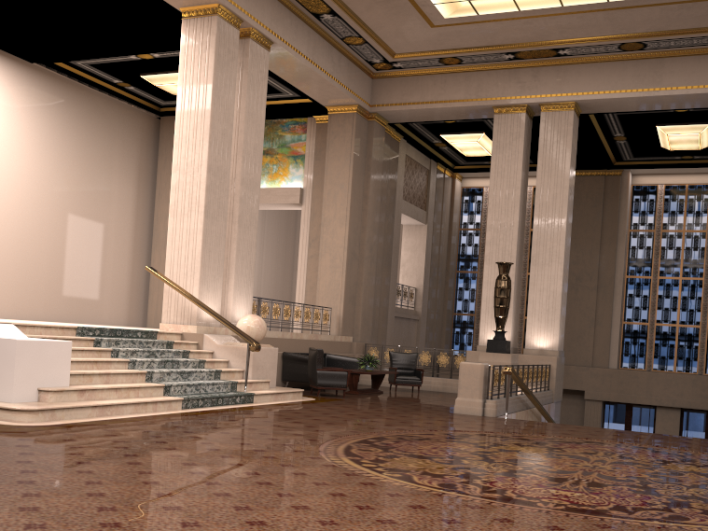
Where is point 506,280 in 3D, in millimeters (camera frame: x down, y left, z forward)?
(307, -3069, 16559)

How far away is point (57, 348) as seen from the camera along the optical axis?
9.00 m

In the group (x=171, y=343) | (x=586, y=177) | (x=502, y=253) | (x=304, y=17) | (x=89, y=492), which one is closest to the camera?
(x=89, y=492)

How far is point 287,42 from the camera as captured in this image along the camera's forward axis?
15806mm

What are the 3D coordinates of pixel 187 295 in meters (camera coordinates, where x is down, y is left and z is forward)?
(0.47, 2.59, 12.71)

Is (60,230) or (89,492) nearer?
(89,492)

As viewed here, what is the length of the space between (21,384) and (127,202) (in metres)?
12.4

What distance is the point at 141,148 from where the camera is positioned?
68.5 feet

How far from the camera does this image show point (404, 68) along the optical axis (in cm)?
1908

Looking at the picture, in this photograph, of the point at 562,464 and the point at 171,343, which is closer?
the point at 562,464

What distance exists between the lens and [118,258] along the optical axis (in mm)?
20116

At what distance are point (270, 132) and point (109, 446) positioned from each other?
48.4ft

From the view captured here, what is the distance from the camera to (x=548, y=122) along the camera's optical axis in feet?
59.0

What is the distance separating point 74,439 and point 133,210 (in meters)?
14.1

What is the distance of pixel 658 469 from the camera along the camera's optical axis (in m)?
7.83

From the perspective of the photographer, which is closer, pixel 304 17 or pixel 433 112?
pixel 304 17

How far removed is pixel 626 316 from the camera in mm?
23887

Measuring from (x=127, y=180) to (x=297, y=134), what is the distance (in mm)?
4321

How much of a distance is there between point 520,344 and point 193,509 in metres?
21.2

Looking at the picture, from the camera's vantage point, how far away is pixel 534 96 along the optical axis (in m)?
18.0

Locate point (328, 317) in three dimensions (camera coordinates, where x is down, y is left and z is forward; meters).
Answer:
(1.18, 0.57, 18.42)

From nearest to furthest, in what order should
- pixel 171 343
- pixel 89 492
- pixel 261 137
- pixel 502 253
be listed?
pixel 89 492 < pixel 171 343 < pixel 261 137 < pixel 502 253

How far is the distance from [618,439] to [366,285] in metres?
9.68
